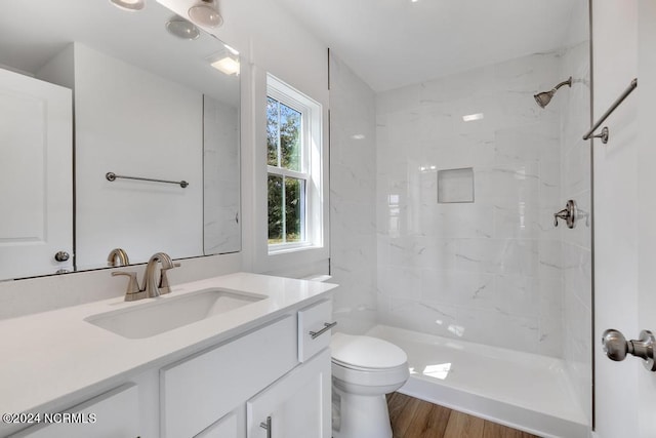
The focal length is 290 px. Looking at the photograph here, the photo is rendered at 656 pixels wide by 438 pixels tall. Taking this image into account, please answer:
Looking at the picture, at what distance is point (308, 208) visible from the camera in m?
2.08

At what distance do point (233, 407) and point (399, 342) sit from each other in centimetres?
222

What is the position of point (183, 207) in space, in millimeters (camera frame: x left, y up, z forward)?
(618, 48, 1244)

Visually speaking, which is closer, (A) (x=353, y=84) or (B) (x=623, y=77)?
(B) (x=623, y=77)

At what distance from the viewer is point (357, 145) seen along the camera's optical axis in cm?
253

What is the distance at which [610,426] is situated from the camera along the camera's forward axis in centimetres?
117

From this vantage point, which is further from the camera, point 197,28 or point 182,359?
point 197,28

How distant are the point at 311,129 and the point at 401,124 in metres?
1.09

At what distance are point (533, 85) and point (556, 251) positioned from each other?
1.28 metres

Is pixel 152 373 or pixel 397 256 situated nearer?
pixel 152 373

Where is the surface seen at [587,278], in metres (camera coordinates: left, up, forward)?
(-1.29, -0.29, 1.43)

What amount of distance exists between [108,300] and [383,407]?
4.58 ft

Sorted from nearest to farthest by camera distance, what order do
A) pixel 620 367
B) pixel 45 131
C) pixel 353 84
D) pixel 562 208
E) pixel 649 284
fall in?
pixel 649 284 < pixel 45 131 < pixel 620 367 < pixel 562 208 < pixel 353 84

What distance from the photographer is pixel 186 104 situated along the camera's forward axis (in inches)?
49.7

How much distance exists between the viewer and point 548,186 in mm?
2189

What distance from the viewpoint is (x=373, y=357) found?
153 centimetres

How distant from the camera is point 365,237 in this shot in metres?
2.67

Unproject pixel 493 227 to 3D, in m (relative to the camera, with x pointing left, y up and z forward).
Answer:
(-1.36, -0.07, 2.38)

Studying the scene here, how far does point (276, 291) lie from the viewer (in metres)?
1.05

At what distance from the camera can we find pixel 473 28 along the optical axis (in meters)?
1.92

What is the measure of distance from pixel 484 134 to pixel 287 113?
64.4 inches

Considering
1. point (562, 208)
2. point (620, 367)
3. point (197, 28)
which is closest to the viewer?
point (620, 367)

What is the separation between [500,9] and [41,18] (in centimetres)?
220
